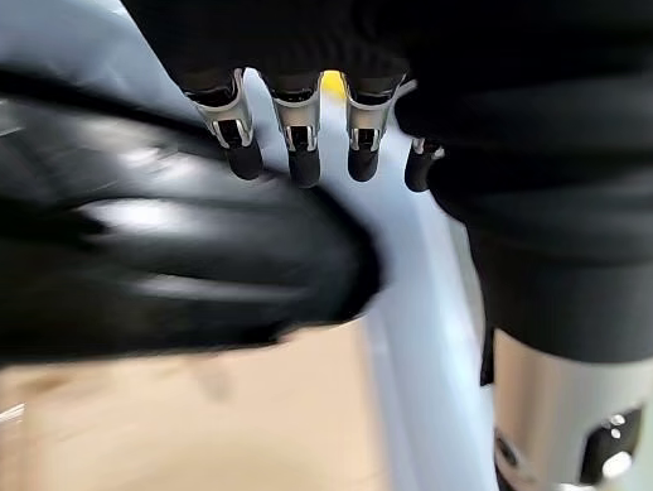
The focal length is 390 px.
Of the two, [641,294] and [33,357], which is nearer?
[641,294]

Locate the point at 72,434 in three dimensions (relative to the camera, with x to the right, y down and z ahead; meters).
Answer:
(-0.125, 0.093, 0.192)

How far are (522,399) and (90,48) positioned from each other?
0.882 ft

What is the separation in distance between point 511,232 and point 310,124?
4.50 inches

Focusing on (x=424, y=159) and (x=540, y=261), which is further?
(x=424, y=159)

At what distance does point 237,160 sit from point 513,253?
12.9cm

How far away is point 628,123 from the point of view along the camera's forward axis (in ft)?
0.15

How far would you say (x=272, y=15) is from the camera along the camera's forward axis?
6.9 cm

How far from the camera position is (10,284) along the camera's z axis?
198 mm

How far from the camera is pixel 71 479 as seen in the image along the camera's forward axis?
186 millimetres

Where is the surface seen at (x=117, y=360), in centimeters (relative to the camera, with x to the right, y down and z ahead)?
(-11.3, 6.2, 21.3)

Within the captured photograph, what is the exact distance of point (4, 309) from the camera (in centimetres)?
19.4

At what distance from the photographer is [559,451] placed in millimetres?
69

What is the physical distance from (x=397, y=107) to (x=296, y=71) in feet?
0.09

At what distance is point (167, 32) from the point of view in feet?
0.26

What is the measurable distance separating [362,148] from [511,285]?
0.393ft

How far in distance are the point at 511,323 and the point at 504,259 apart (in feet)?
0.04

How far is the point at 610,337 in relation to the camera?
0.186ft

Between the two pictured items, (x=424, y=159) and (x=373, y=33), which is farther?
(x=424, y=159)

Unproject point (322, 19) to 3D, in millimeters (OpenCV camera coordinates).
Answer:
(-1, -37, 68)

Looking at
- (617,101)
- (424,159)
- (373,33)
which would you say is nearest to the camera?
(617,101)

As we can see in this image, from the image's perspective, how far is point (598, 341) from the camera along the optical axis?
0.06m

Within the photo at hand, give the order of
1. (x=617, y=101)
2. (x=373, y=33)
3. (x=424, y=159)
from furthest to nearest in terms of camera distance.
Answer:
(x=424, y=159)
(x=373, y=33)
(x=617, y=101)
